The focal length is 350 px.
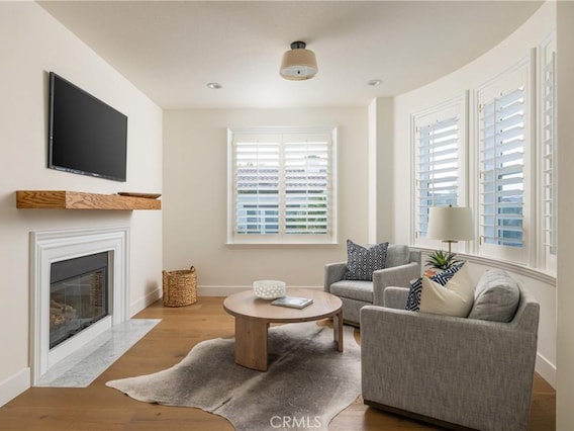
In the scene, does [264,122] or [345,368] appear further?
[264,122]

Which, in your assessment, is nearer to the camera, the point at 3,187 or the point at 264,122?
the point at 3,187

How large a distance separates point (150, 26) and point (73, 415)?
2.78 metres

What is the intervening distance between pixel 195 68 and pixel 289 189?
209 centimetres

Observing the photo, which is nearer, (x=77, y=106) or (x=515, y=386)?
(x=515, y=386)

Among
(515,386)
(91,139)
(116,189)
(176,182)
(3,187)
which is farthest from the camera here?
(176,182)

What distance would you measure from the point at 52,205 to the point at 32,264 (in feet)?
1.52

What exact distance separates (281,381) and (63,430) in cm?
134

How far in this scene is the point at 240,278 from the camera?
4947 millimetres

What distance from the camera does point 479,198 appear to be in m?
3.45

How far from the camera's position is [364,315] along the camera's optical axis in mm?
2134

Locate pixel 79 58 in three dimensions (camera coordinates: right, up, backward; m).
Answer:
(-1.78, 1.35, -2.89)

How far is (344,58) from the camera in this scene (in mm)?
3321

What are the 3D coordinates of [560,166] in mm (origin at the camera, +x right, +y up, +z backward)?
(1361, 244, -1772)

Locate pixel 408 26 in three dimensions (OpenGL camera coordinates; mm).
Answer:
(964, 1496, -2777)

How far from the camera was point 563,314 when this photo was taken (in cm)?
175

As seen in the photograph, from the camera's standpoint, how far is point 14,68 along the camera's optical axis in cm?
220

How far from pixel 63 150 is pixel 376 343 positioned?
2.69m

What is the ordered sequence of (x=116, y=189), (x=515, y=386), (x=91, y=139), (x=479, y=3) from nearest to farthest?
1. (x=515, y=386)
2. (x=479, y=3)
3. (x=91, y=139)
4. (x=116, y=189)

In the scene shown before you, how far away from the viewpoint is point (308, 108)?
495cm

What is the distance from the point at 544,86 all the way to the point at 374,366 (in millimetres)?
2409

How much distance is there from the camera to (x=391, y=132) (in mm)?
4584

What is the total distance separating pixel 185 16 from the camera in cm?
256
